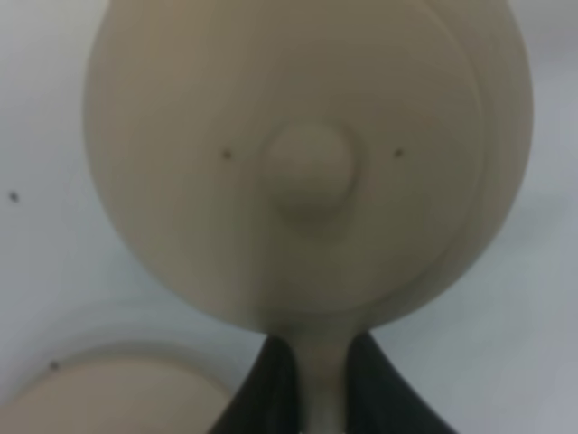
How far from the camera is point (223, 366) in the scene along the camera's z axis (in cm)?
24.1

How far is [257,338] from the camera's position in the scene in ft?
0.79

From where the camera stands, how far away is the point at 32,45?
0.18 m

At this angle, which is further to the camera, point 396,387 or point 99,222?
point 99,222

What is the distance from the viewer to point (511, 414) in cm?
30.3

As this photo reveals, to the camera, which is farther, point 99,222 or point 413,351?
point 413,351

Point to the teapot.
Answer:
(307,154)

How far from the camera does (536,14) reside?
0.746 feet

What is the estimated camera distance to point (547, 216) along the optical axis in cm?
26.3

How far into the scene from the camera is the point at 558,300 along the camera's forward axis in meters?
0.28

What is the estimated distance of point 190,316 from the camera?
22.8cm

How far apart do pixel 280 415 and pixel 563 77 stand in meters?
0.22

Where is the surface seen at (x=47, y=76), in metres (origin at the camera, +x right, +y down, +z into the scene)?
(-0.081, -0.047, 0.185)

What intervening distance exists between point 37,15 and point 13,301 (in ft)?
0.33

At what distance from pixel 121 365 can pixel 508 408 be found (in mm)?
205

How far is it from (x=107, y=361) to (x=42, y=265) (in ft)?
0.16

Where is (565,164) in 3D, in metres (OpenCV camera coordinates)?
(0.126, -0.025, 0.256)

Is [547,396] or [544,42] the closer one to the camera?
[544,42]
